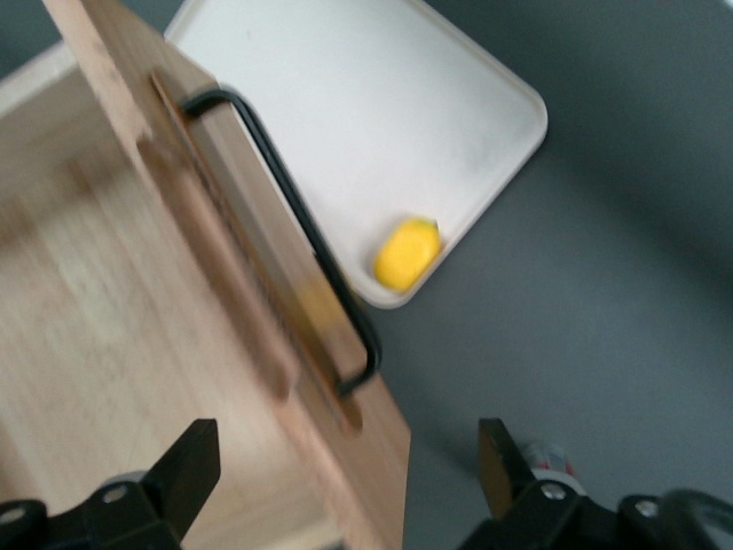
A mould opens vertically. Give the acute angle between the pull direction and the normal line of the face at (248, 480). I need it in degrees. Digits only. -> 4
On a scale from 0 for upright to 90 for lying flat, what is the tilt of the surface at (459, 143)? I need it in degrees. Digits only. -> 90
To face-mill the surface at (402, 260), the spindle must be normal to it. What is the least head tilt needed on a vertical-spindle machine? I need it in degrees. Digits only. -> 5
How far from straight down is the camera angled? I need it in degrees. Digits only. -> 11
